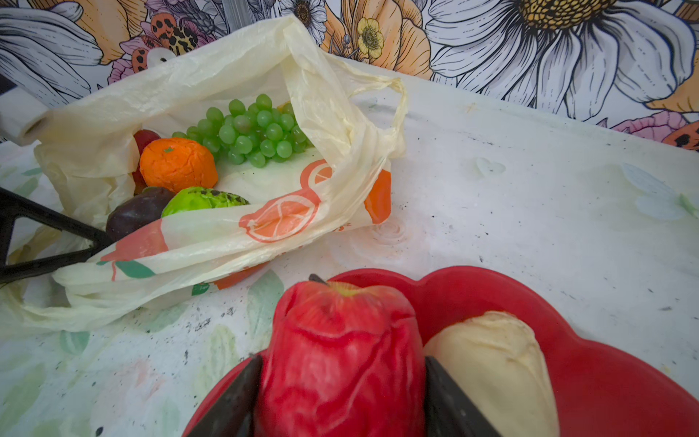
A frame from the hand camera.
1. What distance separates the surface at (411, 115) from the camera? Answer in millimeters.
371 mm
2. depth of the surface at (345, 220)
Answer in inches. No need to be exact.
7 in
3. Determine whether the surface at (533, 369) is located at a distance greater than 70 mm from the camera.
yes
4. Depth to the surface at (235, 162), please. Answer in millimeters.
304 mm
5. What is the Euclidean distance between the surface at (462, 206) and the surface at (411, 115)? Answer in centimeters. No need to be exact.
18 cm
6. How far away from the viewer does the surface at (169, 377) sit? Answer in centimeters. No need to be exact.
17 cm
